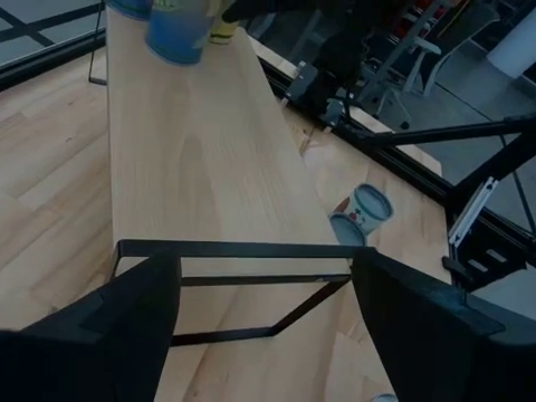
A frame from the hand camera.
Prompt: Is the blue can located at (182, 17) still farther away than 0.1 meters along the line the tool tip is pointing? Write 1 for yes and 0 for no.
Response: 1

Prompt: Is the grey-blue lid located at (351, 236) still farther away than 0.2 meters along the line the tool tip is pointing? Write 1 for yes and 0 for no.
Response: 1

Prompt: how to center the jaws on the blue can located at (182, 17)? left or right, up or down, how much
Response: Needs 0.068 meters left and 0.109 meters up to point at the blue can located at (182, 17).

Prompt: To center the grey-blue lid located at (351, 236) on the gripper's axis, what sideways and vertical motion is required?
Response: The alignment correction needed for the grey-blue lid located at (351, 236) in the tool frame is 0.141 meters right and 0.155 meters down.

